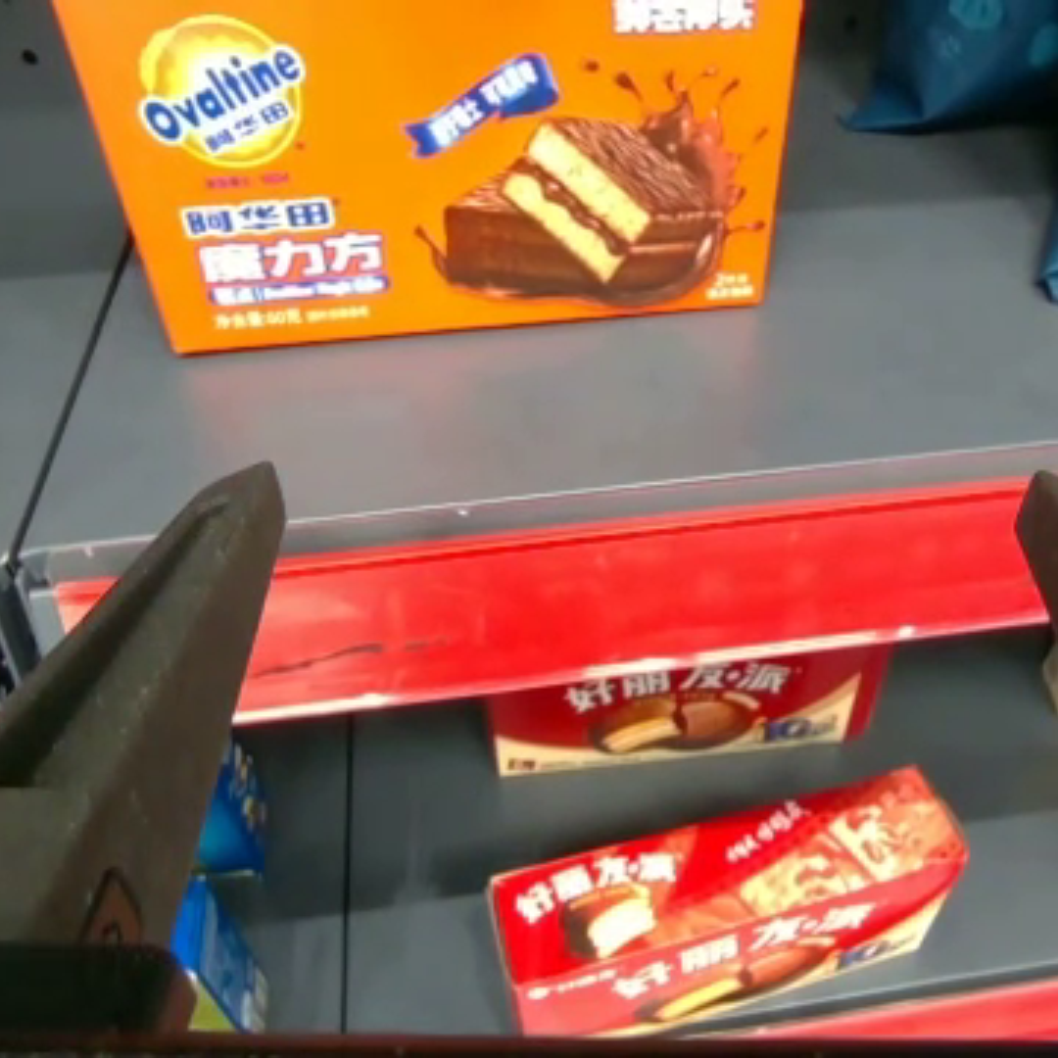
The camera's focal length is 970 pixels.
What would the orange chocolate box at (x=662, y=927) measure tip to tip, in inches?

Roughly 9.6 in at its longest.

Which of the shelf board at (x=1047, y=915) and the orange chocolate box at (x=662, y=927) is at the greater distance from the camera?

That would be the shelf board.

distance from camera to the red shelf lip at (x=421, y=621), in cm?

Roughly 23.6 cm from the viewpoint.

